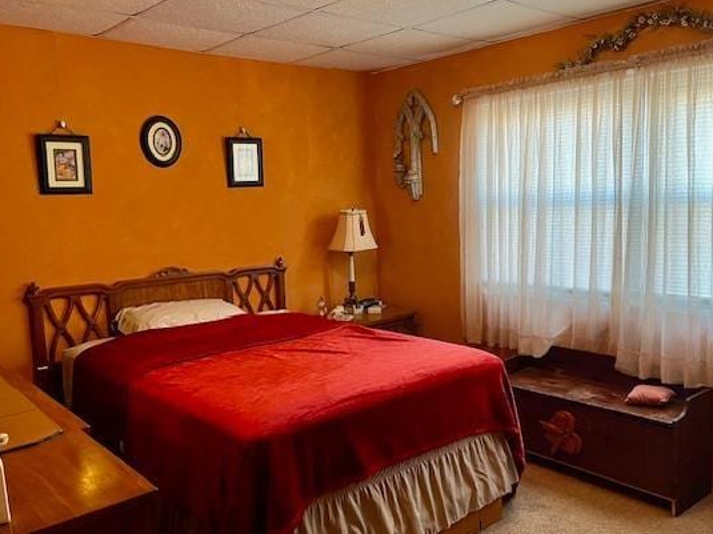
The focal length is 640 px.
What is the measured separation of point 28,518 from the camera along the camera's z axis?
1.44 meters

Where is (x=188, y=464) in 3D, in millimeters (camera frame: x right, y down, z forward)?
(-587, 691, 2265)

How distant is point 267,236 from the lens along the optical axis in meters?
4.29

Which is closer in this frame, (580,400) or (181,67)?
(580,400)

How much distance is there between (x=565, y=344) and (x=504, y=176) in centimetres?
106

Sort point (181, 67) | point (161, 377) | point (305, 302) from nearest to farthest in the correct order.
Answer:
point (161, 377) → point (181, 67) → point (305, 302)

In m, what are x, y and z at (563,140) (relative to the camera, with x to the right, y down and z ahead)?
(1.15, -0.70, 3.53)

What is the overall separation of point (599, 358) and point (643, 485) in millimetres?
780

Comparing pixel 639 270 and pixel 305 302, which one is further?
pixel 305 302

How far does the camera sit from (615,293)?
3.33 meters

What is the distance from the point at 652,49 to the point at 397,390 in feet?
6.94

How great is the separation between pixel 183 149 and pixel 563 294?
239 centimetres

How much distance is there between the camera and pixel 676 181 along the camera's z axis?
3.06 meters

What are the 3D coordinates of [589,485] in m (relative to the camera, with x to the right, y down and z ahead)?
(1.17, 1.10, 3.20)

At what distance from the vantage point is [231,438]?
2111mm

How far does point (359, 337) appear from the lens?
3.34 metres

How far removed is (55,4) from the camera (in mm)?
2906

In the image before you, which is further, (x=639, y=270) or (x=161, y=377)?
(x=639, y=270)

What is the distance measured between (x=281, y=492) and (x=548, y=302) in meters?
2.17

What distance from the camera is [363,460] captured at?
7.55 feet

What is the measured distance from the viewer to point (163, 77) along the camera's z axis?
3.77m

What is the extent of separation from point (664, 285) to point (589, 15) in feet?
4.75

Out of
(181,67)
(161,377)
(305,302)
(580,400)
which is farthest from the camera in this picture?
(305,302)
